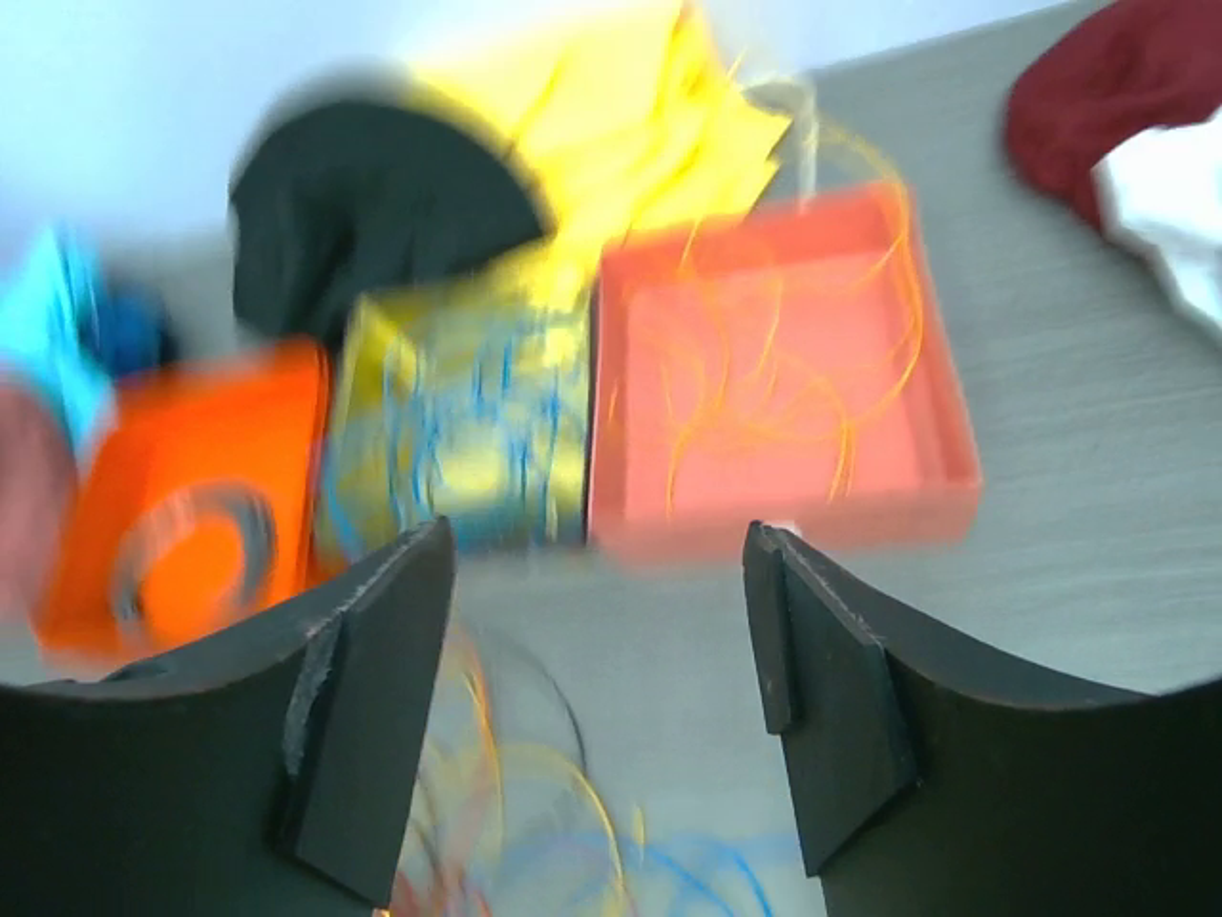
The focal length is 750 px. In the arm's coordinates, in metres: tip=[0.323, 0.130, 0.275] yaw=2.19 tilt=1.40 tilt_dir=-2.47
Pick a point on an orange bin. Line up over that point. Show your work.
Orange bin: pixel (778, 383)
Spot straight below the gripper: (771, 748)
Error right in the image ≈ 0.025 m
Error up in the image ≈ 0.208 m
Image right, in the arm's axes = (cos(yaw), sin(yaw)) = (cos(2.19), sin(2.19)) = (-0.580, 0.814)
Image up, in the arm's axes = (-sin(yaw), cos(yaw)) = (-0.814, -0.580)
Move = error right · image right + error up · image up = 0.025 · (-0.580, 0.814) + 0.208 · (-0.814, -0.580) = (-0.184, -0.100) m
Goal = tip + move = (0.323, 0.130) + (-0.184, -0.100) = (0.139, 0.030) m
Distance to move = √((-0.184)² + (-0.100)²) = 0.209 m
Lined up before the move (within 0.02 m)? 0.209 ≥ 0.02, so no
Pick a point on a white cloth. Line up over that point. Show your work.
White cloth: pixel (1159, 180)
Spot straight below the gripper: (771, 748)
Error right in the image ≈ 0.224 m
Error up in the image ≈ 0.241 m
Image right, in the arm's axes = (cos(yaw), sin(yaw)) = (cos(2.19), sin(2.19)) = (-0.580, 0.814)
Image up, in the arm's axes = (-sin(yaw), cos(yaw)) = (-0.814, -0.580)
Move = error right · image right + error up · image up = 0.224 · (-0.580, 0.814) + 0.241 · (-0.814, -0.580) = (-0.326, 0.043) m
Goal = tip + move = (0.323, 0.130) + (-0.326, 0.043) = (-0.003, 0.173) m
Distance to move = √((-0.326)² + 0.043²) = 0.329 m
Lined up before the move (within 0.02 m)? 0.329 ≥ 0.02, so no
